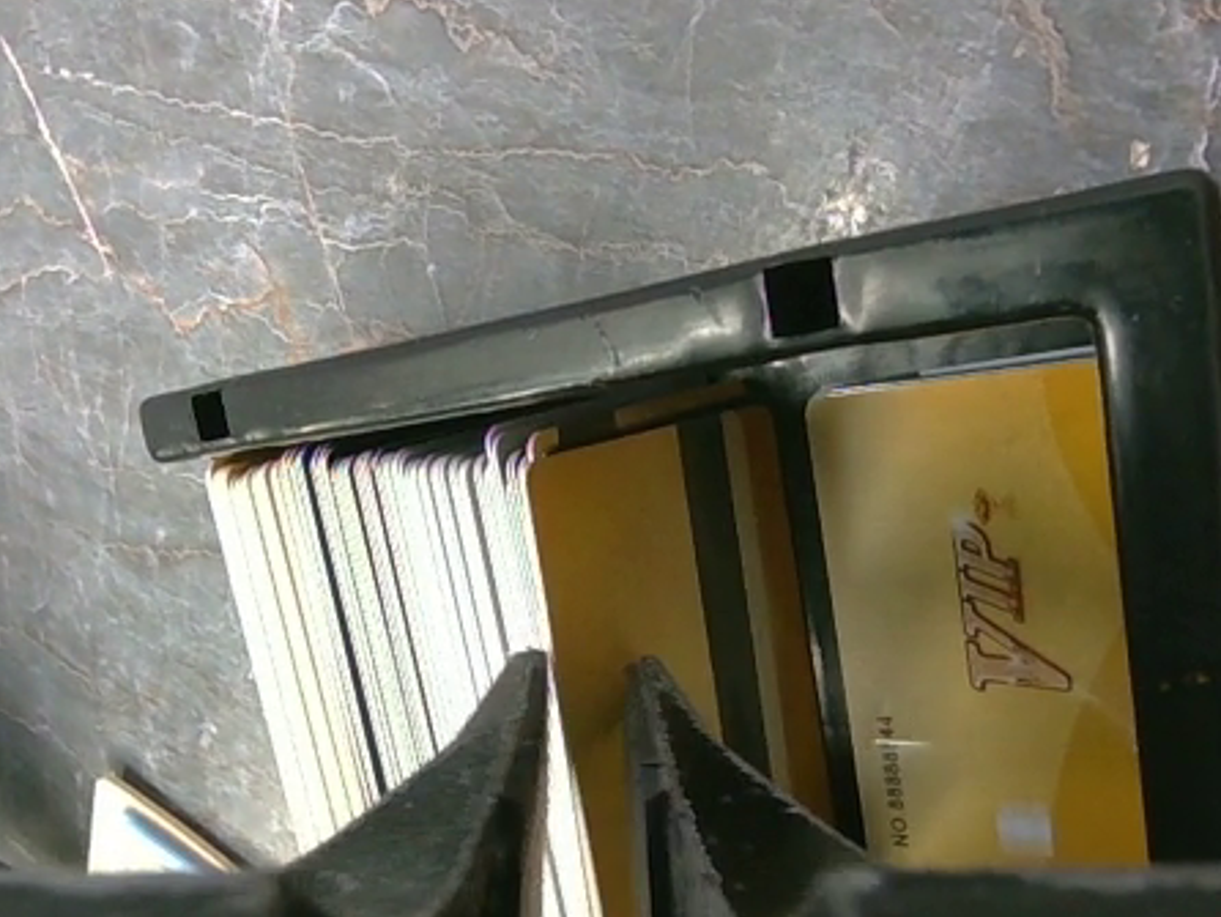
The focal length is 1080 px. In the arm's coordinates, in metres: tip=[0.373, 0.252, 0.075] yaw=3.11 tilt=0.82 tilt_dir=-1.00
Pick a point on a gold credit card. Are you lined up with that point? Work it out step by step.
Gold credit card: at (965, 491)
Where the gripper would land, going straight down: (601, 664)
Offset right in the picture ≈ 0.038 m
Offset up in the picture ≈ 0.021 m
Picture right, in the arm's axes = (cos(yaw), sin(yaw)) = (cos(3.11), sin(3.11)) = (-1.000, 0.032)
Picture up, in the arm's axes = (-sin(yaw), cos(yaw)) = (-0.032, -1.000)
Move = offset right · picture right + offset up · picture up = 0.038 · (-1.000, 0.032) + 0.021 · (-0.032, -1.000) = (-0.039, -0.020) m
Target = tip + move = (0.373, 0.252) + (-0.039, -0.020) = (0.334, 0.232) m
Length of the move = √((-0.039)² + (-0.020)²) = 0.044 m
Lined up (within 0.02 m)? 0.044 ≥ 0.02, so no
